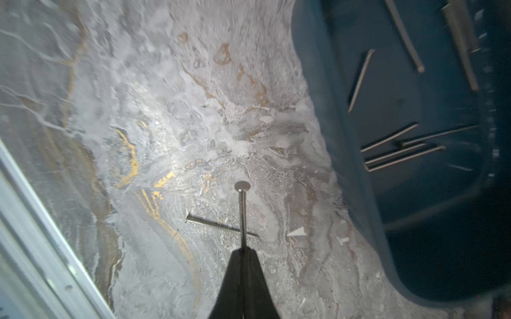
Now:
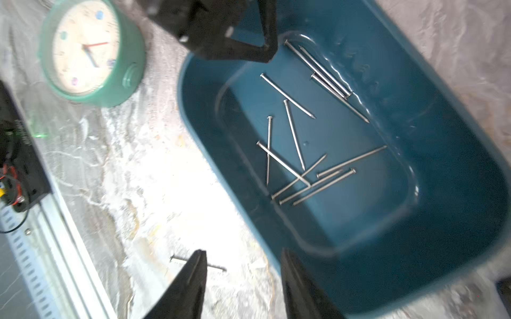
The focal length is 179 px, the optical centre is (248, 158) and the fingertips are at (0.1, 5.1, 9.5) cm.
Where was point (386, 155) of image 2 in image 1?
[472, 135]
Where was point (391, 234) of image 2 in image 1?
[458, 215]
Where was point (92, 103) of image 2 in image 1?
out of view
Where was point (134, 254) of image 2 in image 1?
[127, 208]
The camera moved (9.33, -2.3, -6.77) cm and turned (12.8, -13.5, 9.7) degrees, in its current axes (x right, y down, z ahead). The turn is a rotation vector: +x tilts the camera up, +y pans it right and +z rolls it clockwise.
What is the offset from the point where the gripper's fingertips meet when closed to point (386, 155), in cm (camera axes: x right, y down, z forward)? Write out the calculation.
In image 1: (472, 135)
Lens distortion: small
With the camera's turn undone = (472, 135) rotated by (-12.8, 13.5, -9.7) degrees = (607, 117)
Parallax in x = 607 - 386 = 221 px
Pixels from centre = 607 - 248 = 359 px
Depth = (focal length * move right - pixels from centre * move ahead) / parallax = (179 * 9.33 - 359 * (-6.77)) / 221 = (1670.07 - (-2430.43)) / 221 = 4100.5 / 221 = 18.6 cm
Right of the camera = (x - centre x) * depth / focal length = (386 - 248) * 18.6 / 179 = 14.3 cm
Down from the camera = (y - centre y) * depth / focal length = (155 - 158) * 18.6 / 179 = -0.3 cm
Offset = (right, down, depth) - fingertips = (14.3, -0.3, 18.6) - (0.1, 5.1, 9.5) = (14.2, -5.4, 9.1) cm
Between the fingers? no
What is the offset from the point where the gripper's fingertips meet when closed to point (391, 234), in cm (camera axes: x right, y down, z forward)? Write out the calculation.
In image 1: (458, 215)
Lens distortion: small
With the camera's turn undone = (458, 215) rotated by (-12.8, 13.5, -9.7) degrees = (655, 238)
Parallax in x = 655 - 391 = 264 px
Pixels from centre = 655 - 248 = 407 px
Depth = (focal length * move right - pixels from centre * move ahead) / parallax = (179 * 9.33 - 407 * (-6.77)) / 264 = (1670.07 - (-2755.39)) / 264 = 4425.46 / 264 = 16.8 cm
Right of the camera: about 13.5 cm
Down from the camera: about 6.7 cm
Offset = (right, down, depth) - fingertips = (13.5, 6.7, 16.8) - (0.1, 5.1, 9.5) = (13.4, 1.6, 7.3) cm
Between the fingers? no
